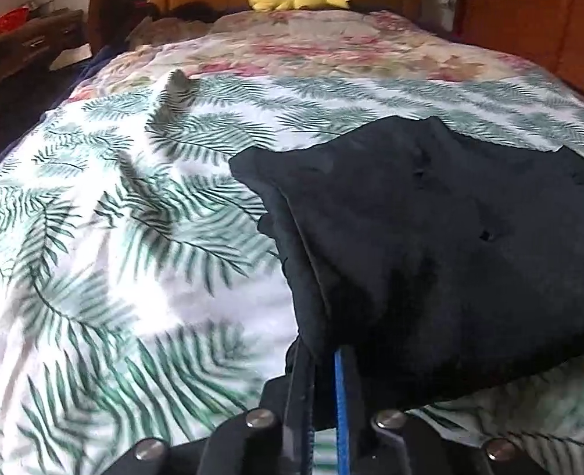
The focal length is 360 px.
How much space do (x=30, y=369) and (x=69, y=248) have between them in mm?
114

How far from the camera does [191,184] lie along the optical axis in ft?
1.107

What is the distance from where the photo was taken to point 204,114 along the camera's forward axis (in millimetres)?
516

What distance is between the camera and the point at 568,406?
0.149m

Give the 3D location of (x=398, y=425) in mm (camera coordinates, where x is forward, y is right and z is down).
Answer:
(70, 24, 43)

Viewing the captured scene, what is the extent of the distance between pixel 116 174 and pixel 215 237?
6.23 inches

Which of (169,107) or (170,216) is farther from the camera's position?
(169,107)

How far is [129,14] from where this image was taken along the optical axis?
48.30 inches

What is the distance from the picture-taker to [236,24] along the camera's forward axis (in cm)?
132.5

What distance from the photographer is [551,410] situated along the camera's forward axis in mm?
149

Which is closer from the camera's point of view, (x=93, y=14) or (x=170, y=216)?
(x=170, y=216)

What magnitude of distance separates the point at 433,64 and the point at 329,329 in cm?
97.0

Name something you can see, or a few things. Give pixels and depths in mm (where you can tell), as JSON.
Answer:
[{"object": "black garment", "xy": [476, 265]}, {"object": "palm-leaf bedspread", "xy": [70, 277], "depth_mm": 234}]

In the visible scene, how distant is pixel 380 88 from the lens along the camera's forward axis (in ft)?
2.104

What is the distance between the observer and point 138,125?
18.67 inches

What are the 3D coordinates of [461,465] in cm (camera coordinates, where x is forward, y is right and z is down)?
(5.9, 3.6, 4.9)

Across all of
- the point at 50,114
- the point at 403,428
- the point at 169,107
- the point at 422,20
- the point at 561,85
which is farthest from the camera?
the point at 422,20

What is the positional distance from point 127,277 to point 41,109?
1136 mm
